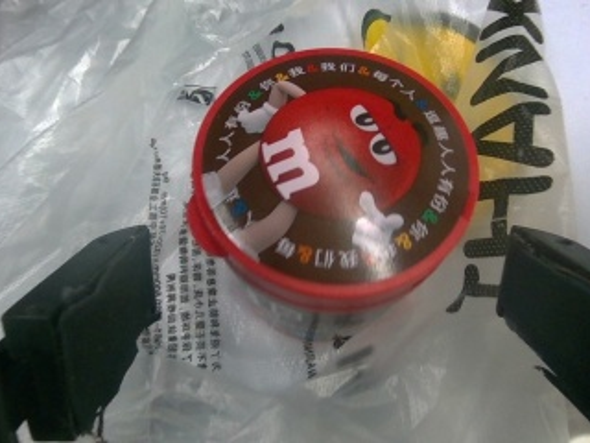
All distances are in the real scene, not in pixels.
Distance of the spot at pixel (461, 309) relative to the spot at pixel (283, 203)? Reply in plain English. The Euclidean distance from the spot at pixel (283, 203) to the spot at pixel (461, 309) measures 0.071 m.
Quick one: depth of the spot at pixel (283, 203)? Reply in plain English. The distance between the lens and the spot at pixel (283, 203) is 0.083 m.
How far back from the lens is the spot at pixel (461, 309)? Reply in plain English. Seen from the camera, the spot at pixel (461, 309) lies at a depth of 0.121 m.
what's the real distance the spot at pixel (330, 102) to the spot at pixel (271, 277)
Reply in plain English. The distance separating the spot at pixel (330, 102) and the spot at pixel (271, 277) is roughly 0.042 m.
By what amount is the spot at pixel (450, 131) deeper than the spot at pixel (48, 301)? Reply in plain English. The additional distance from the camera to the spot at pixel (450, 131), beyond the spot at pixel (48, 301), is 0.029 m.
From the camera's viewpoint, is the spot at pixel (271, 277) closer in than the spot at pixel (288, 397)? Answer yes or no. yes
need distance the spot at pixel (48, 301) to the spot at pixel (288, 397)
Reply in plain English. Measured point to point, the spot at pixel (48, 301) and the spot at pixel (288, 397) are 0.090 m apart.
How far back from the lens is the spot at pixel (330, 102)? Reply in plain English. The spot at pixel (330, 102) lies at roughly 0.092 m from the camera.
